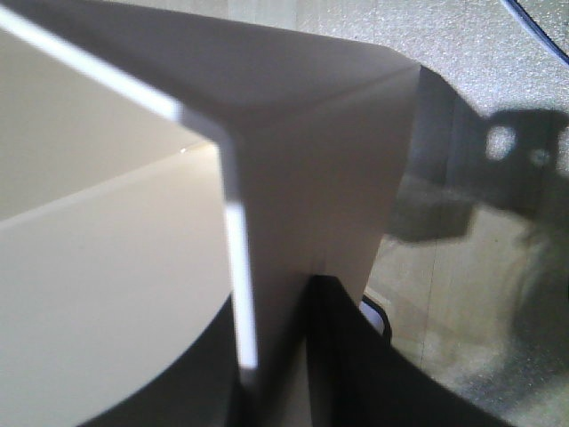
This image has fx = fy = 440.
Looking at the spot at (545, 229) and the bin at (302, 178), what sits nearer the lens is the bin at (302, 178).
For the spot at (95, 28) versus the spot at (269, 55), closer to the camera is the spot at (95, 28).
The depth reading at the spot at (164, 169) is 42.0 cm.
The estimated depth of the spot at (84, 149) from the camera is 37.2 cm.
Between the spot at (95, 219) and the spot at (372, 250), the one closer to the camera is the spot at (372, 250).
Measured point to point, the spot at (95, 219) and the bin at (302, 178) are 32.6 cm apart.
